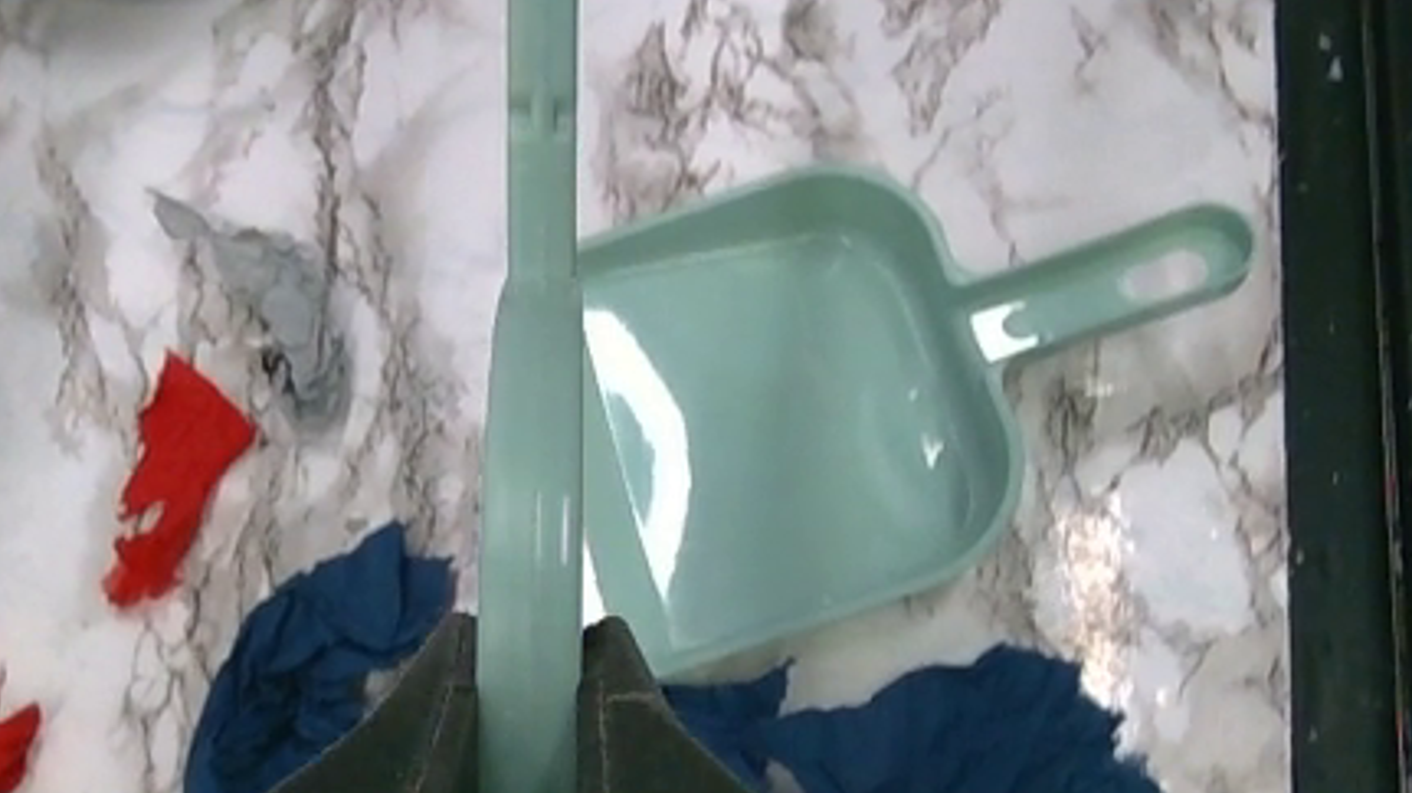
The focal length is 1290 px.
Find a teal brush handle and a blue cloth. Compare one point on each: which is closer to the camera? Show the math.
Teal brush handle: at (529, 657), depth ~ 12.5 cm
Blue cloth: at (362, 614), depth ~ 37.2 cm
Depths: 12.5 < 37.2
Closer to the camera: teal brush handle
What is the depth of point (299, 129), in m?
0.453
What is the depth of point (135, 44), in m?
0.474
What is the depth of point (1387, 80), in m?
0.416
